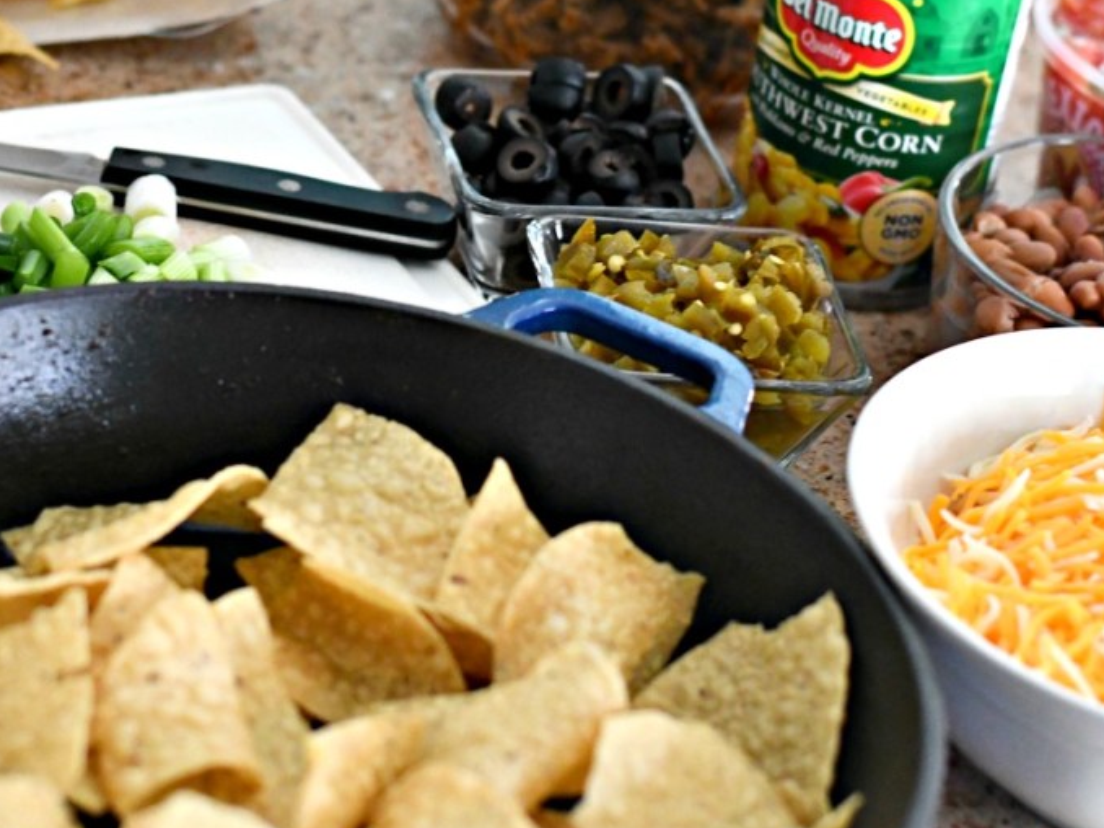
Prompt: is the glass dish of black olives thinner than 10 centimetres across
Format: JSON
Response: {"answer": true}

